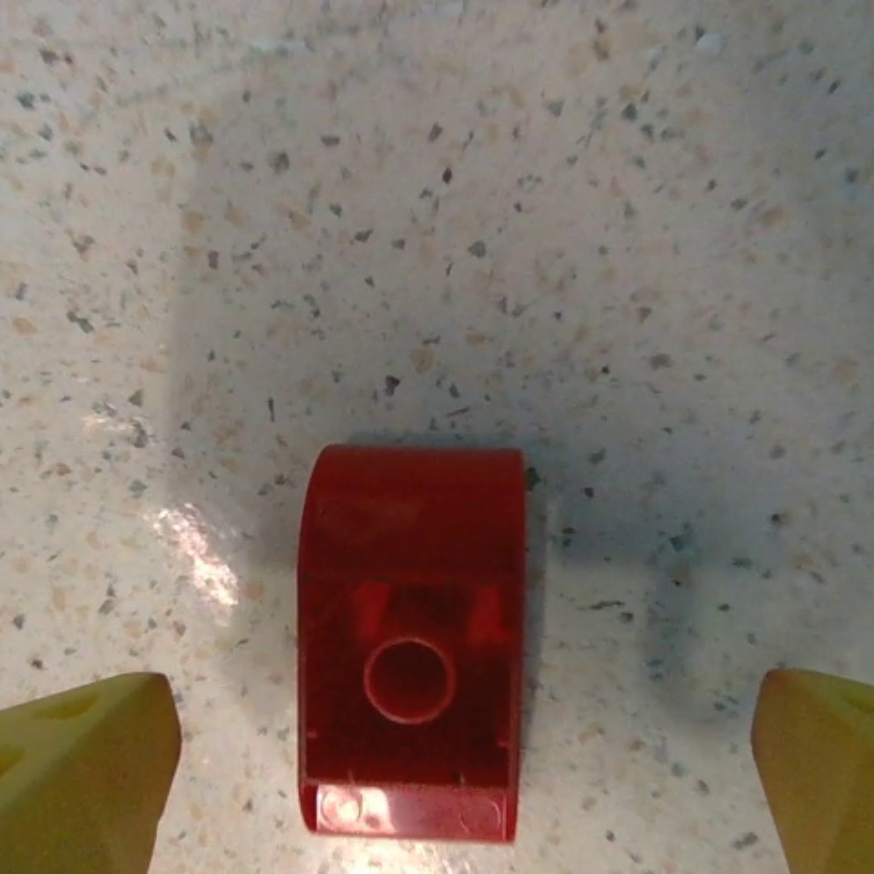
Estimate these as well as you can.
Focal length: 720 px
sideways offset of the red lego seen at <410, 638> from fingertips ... 0.7 cm left.
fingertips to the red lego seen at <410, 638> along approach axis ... 0.9 cm.
